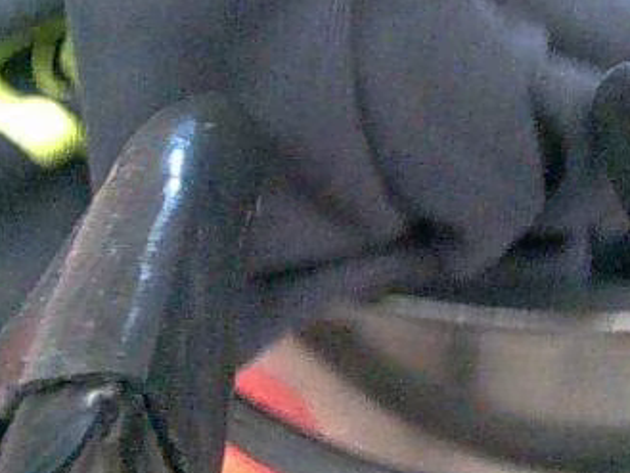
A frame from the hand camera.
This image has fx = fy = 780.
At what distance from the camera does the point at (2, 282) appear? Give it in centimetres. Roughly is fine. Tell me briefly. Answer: Somewhere near 11 cm.
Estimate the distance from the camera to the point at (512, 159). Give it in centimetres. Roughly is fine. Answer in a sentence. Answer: That's 11 cm.
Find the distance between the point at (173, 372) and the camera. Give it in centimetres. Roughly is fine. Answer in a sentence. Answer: It's roughly 6 cm from the lens.
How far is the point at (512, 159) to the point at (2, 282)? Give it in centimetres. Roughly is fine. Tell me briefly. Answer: Close to 7 cm.
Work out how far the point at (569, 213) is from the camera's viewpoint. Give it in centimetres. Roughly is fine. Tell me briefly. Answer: Somewhere near 12 cm.
